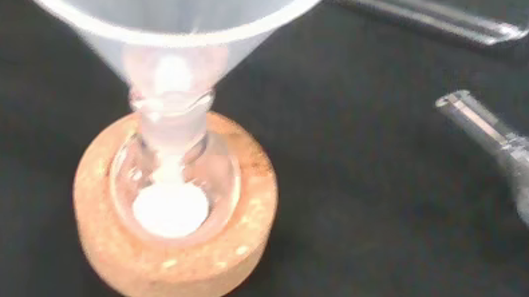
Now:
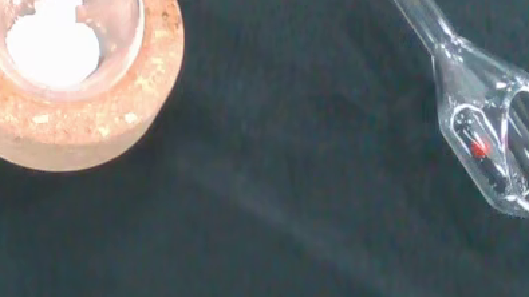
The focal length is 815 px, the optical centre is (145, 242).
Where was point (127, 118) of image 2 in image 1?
[239, 250]
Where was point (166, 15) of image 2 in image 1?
[257, 165]
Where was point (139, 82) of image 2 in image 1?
[244, 221]
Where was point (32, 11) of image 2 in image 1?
[150, 182]
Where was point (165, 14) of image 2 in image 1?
[255, 164]
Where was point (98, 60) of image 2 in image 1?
[208, 210]
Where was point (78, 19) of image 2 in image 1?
[185, 180]
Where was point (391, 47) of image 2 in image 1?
[461, 157]
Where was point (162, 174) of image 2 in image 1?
[278, 295]
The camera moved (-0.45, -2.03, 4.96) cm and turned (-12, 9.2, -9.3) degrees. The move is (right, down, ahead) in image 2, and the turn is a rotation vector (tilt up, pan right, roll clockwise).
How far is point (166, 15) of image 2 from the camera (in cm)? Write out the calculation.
In image 1: (257, 165)
Lens distortion: small
With the camera's turn undone = (257, 165) rotated by (12, -9.2, 9.3) degrees = (153, -2)
Disparity in y = -2 - 15 = -17 px
Pixels from centre = -2 - 242 = -244 px
Depth = (focal length * move down - pixels from centre * move ahead) / disparity = (815 * (-2.03) - (-244) * 4.96) / (-17) = (-1654.45 - (-1210.24)) / (-17) = -444.21 / (-17) = 26.1 cm
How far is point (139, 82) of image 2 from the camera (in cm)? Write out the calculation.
In image 1: (244, 221)
Lens distortion: small
With the camera's turn undone = (244, 221) rotated by (12, -9.2, 9.3) degrees = (130, 54)
Disparity in y = 54 - 82 = -28 px
Pixels from centre = 54 - 242 = -188 px
Depth = (focal length * move down - pixels from centre * move ahead) / disparity = (815 * (-2.03) - (-188) * 4.96) / (-28) = (-1654.45 - (-932.48)) / (-28) = -721.97 / (-28) = 25.8 cm
